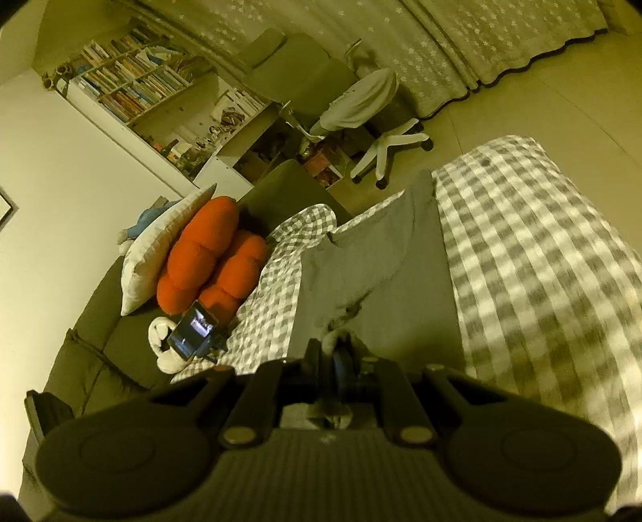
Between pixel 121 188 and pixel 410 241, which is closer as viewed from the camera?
pixel 410 241

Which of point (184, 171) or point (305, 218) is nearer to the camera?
point (305, 218)

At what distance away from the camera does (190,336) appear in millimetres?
656

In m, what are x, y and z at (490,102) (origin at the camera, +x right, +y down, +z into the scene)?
(0.859, -0.926, 1.220)

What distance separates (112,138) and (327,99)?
4.035 ft

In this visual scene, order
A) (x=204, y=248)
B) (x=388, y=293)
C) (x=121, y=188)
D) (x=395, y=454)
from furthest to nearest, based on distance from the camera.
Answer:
1. (x=121, y=188)
2. (x=204, y=248)
3. (x=388, y=293)
4. (x=395, y=454)

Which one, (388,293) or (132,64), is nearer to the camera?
(388,293)

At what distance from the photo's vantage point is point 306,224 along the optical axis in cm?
81.8

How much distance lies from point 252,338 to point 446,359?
0.408 meters

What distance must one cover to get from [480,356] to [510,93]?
1.598 metres

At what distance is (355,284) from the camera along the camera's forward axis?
16.13 inches

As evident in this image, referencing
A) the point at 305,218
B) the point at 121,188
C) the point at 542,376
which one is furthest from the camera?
the point at 121,188

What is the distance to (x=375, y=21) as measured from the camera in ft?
4.016

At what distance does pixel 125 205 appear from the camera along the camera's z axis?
47.26 inches

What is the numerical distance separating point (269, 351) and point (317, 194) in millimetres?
557

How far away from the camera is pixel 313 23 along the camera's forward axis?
130.1 centimetres

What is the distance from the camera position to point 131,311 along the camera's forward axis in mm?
847

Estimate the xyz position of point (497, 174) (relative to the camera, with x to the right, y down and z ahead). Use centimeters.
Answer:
(23.1, -14.2, 34.6)

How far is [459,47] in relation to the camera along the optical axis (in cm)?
118.5

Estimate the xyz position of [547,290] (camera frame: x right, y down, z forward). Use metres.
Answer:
(0.195, 0.012, 0.216)

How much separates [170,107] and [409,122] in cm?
151.5

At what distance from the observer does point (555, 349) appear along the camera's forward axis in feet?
0.601

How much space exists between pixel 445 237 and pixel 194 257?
1.894ft
